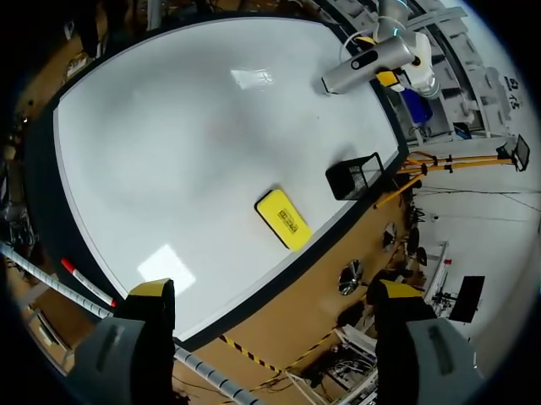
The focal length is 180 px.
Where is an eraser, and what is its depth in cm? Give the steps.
Pixel: (283, 219)
Opposite edges: (272, 230), (297, 210)
Size in pixels = √((297 − 272)² + (230 − 210)²) = 32 px
Real size ≈ 5.4 cm
Distance = focal length × real size / size in pixels = 180 × 5.4 / 32 = 30.4 cm
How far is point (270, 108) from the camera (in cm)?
30.5
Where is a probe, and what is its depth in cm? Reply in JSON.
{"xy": [363, 73], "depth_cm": 20.5}
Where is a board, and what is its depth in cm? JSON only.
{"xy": [212, 126], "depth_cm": 26.2}
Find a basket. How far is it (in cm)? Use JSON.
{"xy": [354, 177], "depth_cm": 31.4}
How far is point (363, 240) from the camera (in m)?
1.623
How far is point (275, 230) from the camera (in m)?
0.289
